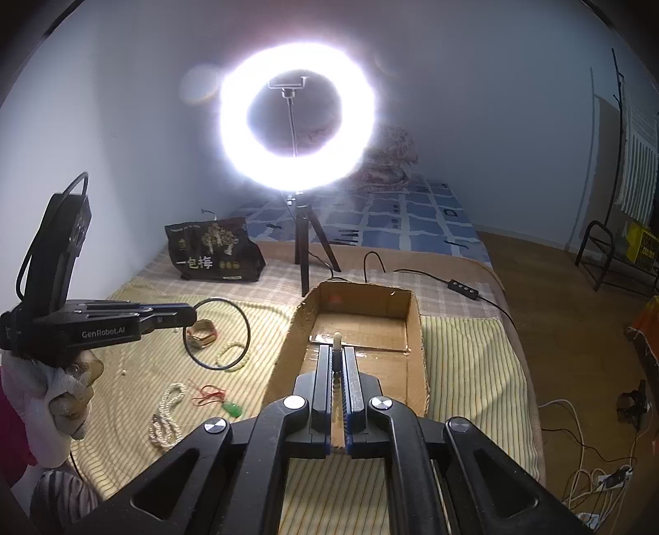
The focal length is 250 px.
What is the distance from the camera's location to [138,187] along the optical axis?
560mm

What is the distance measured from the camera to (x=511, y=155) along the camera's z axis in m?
1.180

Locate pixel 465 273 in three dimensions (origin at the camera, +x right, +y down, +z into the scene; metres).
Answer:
(0.326, -0.031, 0.553)

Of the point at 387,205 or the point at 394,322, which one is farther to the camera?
the point at 387,205

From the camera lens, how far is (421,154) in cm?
139.0

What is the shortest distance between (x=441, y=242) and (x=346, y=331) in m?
0.479

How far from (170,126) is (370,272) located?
80.6cm

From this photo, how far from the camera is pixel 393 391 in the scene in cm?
31.5

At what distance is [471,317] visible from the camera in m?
0.426

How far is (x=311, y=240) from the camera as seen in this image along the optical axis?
74.2cm

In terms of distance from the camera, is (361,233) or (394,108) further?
(394,108)

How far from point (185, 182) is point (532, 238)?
2.152 meters

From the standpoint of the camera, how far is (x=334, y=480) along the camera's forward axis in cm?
22.5

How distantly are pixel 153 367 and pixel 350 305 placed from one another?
37.5 centimetres

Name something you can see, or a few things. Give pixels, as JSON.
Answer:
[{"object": "thin dark bangle", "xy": [216, 334]}]

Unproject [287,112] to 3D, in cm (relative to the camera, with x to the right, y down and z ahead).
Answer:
(-7.4, -29.5, 35.5)

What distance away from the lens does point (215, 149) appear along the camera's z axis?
0.851 meters

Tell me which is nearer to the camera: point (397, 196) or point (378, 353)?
point (378, 353)
